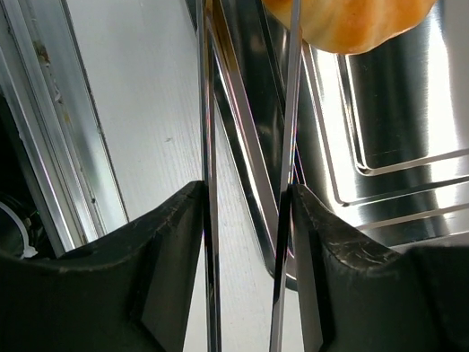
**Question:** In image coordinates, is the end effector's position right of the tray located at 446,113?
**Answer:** No.

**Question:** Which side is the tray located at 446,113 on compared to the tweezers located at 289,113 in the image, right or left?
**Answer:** Right.

